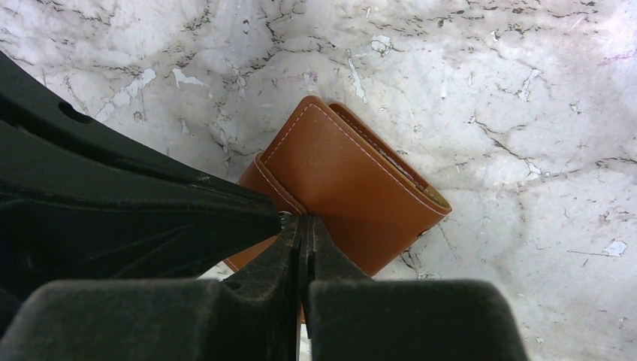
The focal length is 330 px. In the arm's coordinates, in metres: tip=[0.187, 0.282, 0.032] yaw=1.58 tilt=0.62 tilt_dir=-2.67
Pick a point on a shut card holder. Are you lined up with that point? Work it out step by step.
Shut card holder: at (353, 177)
Where the gripper would land if lowered vertically: (319, 205)
Gap right in the image ≈ 0.021 m
Gap up in the image ≈ 0.023 m
Image right, in the arm's axes = (cos(yaw), sin(yaw)) = (cos(1.58), sin(1.58)) = (-0.009, 1.000)
Image up, in the arm's axes = (-sin(yaw), cos(yaw)) = (-1.000, -0.009)
Move = gap right · image right + gap up · image up = 0.021 · (-0.009, 1.000) + 0.023 · (-1.000, -0.009) = (-0.023, 0.021) m
New position = tip + move = (0.187, 0.282) + (-0.023, 0.021) = (0.164, 0.303) m
Length of the move = √((-0.023)² + 0.021²) = 0.031 m
Lined up (within 0.02 m)? 0.031 ≥ 0.02, so no
